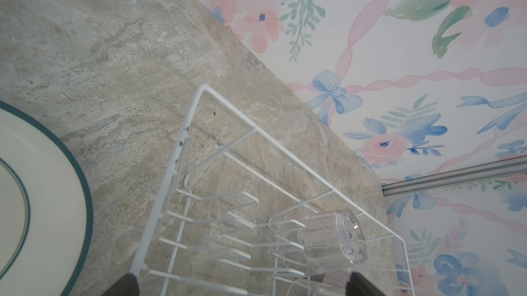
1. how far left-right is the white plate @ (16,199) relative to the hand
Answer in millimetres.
166 left
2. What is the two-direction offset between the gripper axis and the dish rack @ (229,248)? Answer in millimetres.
14 left; 126 down
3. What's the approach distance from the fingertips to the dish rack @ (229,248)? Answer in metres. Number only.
0.135
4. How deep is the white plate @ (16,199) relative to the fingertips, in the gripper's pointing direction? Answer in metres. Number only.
0.070
